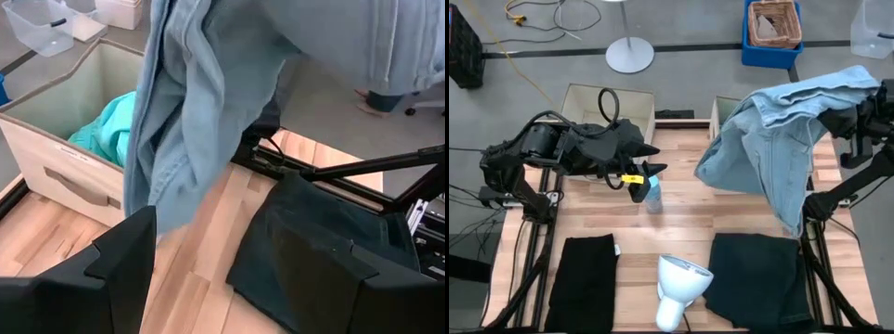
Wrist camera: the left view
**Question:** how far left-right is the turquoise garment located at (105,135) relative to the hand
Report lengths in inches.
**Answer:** 5.3 in to the left

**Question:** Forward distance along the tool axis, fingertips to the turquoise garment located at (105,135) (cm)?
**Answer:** 36.5 cm

